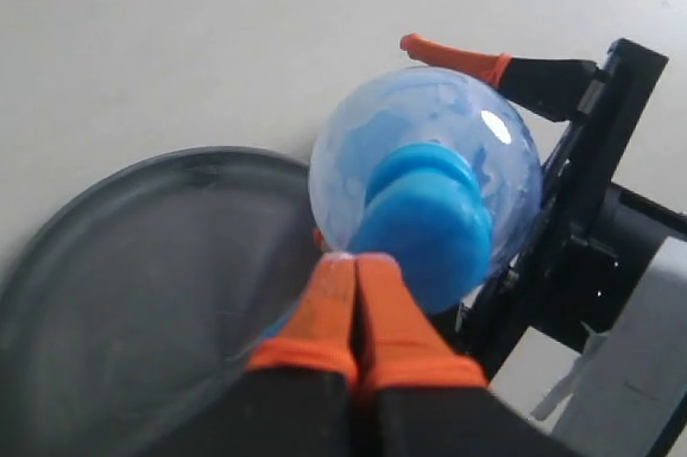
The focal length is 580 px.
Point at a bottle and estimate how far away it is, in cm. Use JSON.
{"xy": [440, 205], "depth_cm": 14.1}
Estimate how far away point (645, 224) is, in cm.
20.9
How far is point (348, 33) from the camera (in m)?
0.40
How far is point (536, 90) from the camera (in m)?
0.23
